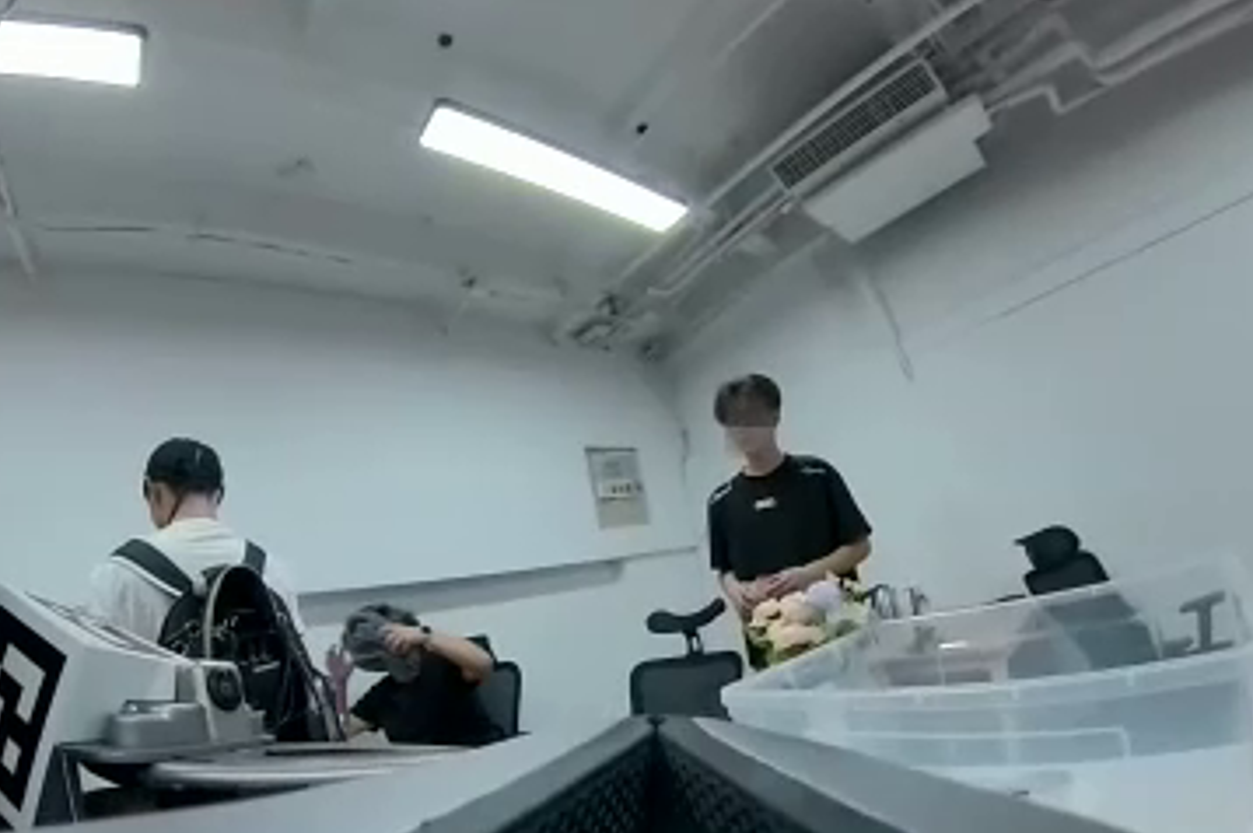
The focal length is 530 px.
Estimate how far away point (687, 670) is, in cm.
203.7
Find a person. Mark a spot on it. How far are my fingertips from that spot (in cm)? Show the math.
Where the fingertips would meet: at (634, 691), depth ≈ 10.7 cm
Person: at (782, 540), depth ≈ 163.3 cm
Ahead = object depth - fingertip depth = 163.3 - 10.7 = 152.6 cm
Right of the fingertips ≈ 36.9 cm
Down from the fingertips ≈ 25.7 cm
Straight-line distance = sqrt(ahead^2 + right^2 + down^2) = sqrt(152.6^2 + 36.9^2 + 25.7^2) = 159.1 cm
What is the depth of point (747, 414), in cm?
162.0
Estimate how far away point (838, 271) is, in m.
3.194
